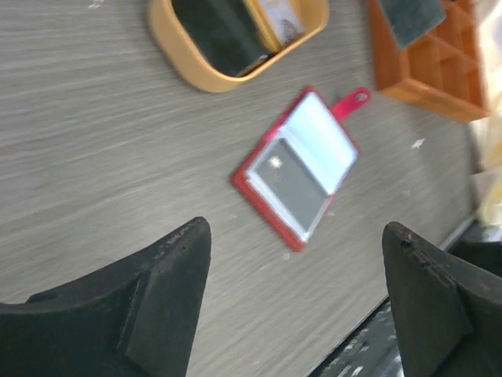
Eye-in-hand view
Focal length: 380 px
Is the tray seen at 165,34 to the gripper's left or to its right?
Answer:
left
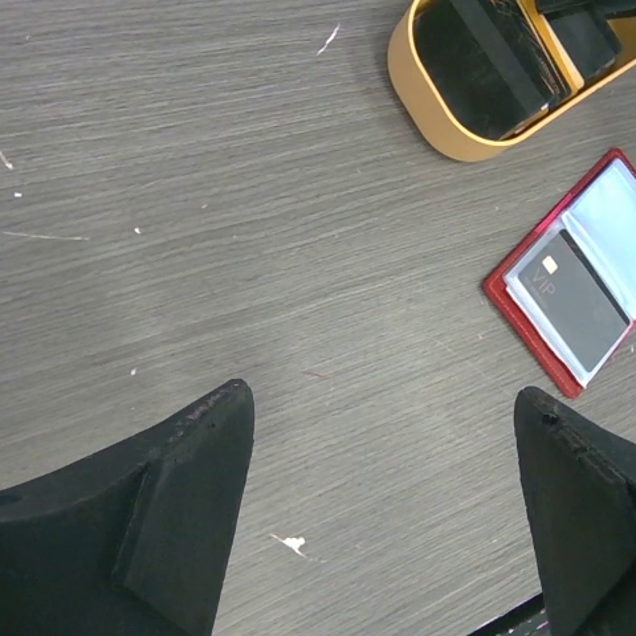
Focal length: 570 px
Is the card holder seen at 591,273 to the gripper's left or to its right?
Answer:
right
